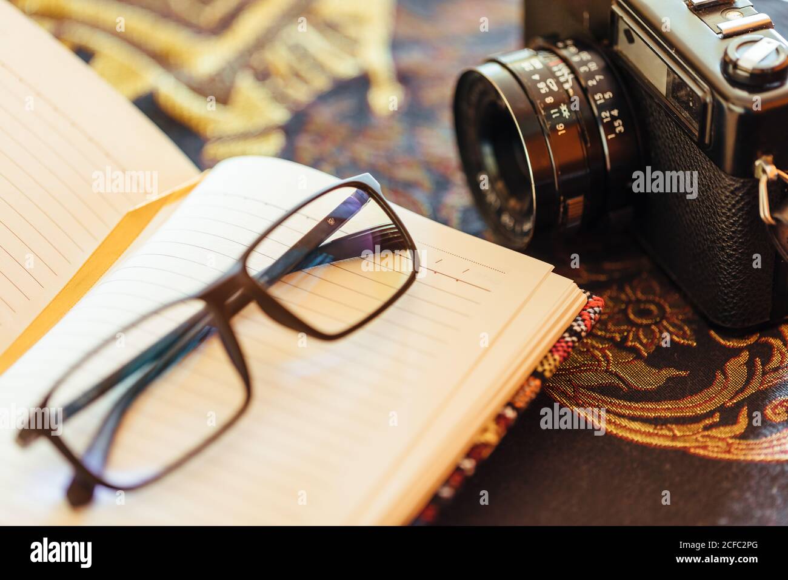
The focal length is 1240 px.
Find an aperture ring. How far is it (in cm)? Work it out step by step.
Location: (556, 128)
Edge pixels: (533, 50), (579, 224)
Apparent size = sqrt((579 - 533)^2 + (224 - 50)^2) = 180 px
True size ≈ 5.9 cm
Distance = focal length * true size / apparent size = 1240 * 5.9 / 180 = 40.6 cm
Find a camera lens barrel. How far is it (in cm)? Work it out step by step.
Location: (545, 139)
Edge pixels: (545, 41), (545, 232)
Apparent size = 232 - 41 = 191 px
True size ≈ 6.3 cm
Distance = focal length * true size / apparent size = 1240 * 6.3 / 191 = 40.9 cm
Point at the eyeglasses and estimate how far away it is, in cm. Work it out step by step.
Location: (207, 331)
Edge pixels: (65, 454), (393, 212)
Apparent size = sqrt((393 - 65)^2 + (454 - 212)^2) = 408 px
True size ≈ 11.7 cm
Distance = focal length * true size / apparent size = 1240 * 11.7 / 408 = 35.6 cm
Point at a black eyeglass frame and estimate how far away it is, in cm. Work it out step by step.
Location: (220, 315)
Edge pixels: (66, 458), (388, 205)
Apparent size = sqrt((388 - 66)^2 + (458 - 205)^2) = 410 px
True size ≈ 11.6 cm
Distance = focal length * true size / apparent size = 1240 * 11.6 / 410 = 35.1 cm
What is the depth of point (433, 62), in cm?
55.2
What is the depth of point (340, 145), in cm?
50.6
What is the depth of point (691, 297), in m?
0.41
